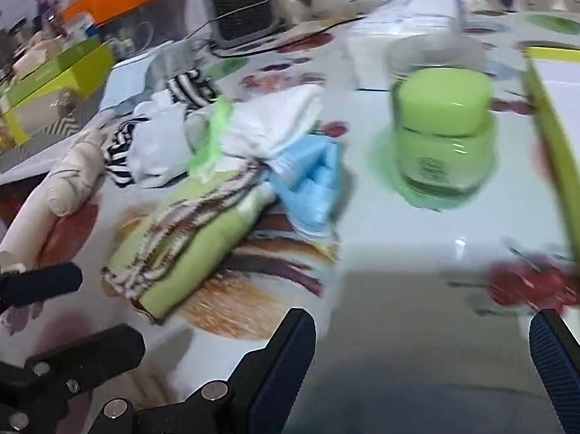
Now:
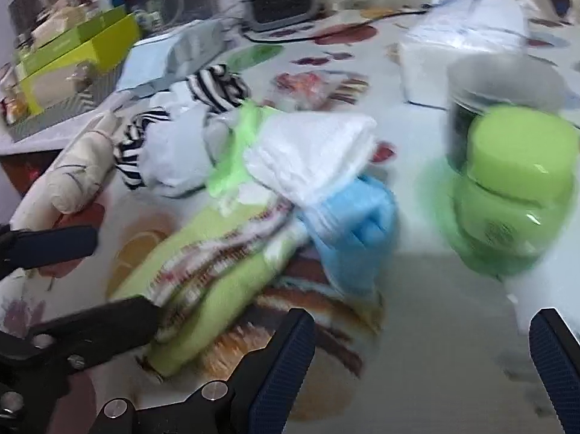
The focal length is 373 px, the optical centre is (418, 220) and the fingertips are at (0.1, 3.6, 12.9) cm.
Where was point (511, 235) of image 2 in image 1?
[442, 169]
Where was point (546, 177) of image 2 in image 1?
[463, 111]
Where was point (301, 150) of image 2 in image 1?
[263, 115]
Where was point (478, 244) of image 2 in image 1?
[417, 184]
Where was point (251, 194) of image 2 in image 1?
[225, 164]
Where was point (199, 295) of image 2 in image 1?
[185, 240]
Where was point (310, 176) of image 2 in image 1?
[270, 132]
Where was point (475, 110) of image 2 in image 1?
[406, 76]
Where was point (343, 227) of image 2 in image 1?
[298, 166]
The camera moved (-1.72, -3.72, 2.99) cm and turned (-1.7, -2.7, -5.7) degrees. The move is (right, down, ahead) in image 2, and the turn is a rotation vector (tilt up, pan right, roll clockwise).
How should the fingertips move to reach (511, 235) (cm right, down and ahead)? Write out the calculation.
Same point in image 1: (442, 169)
Lens distortion: small
Corrected for the turn = (442, 169) rotated by (1.7, 2.7, 5.7) degrees = (465, 161)
Disparity in y = 161 − 235 = -74 px
Pixels from centre = 161 − 220 = -59 px
Depth = (focal length × move down − pixels from centre × move ahead) ÷ disparity = (373 × (-3.72) − (-59) × 2.99) ÷ (-74) = (-1387.56 − (-176.41)) ÷ (-74) = -1211.15 ÷ (-74) = 16.4 cm
Right of the camera = (x − centre x) × depth ÷ focal length = (511 − 418) × 16.4 ÷ 373 = 4.1 cm
Down from the camera = (y − centre y) × depth ÷ focal length = (235 − 220) × 16.4 ÷ 373 = 0.7 cm
Offset = (right, down, depth) − fingertips = (4.1, 0.7, 16.4) − (0.1, 3.6, 12.9) = (4.0, -2.9, 3.5) cm
Between the fingers? no
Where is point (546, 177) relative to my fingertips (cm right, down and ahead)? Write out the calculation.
Same point in image 1: (463, 111)
Lens distortion: small
Corrected for the turn = (463, 111) rotated by (1.7, 2.7, 5.7) degrees = (493, 104)
Disparity in y = 104 − 177 = -73 px
Pixels from centre = 104 − 220 = -116 px
Depth = (focal length × move down − pixels from centre × move ahead) ÷ disparity = (373 × (-3.72) − (-116) × 2.99) ÷ (-73) = (-1387.56 − (-346.84)) ÷ (-73) = -1040.72 ÷ (-73) = 14.3 cm
Right of the camera ≈ 5.1 cm
Down from the camera ≈ -1.7 cm
Offset = (right, down, depth) − fingertips = (5.1, -1.7, 14.3) − (0.1, 3.6, 12.9) = (5.0, -5.3, 1.4) cm
Between the fingers? no
